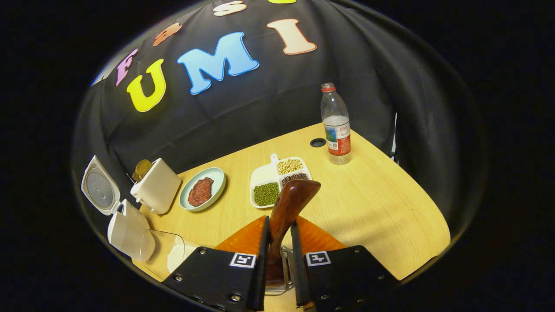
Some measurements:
Range to the point at <389, 132>? Answer: 0.508 meters.
Find the distance between the point at <208, 208> and the camera. Answer: 0.349 meters.
From this vantage point, how far off is the point at <264, 202>? Answer: 0.303 meters.
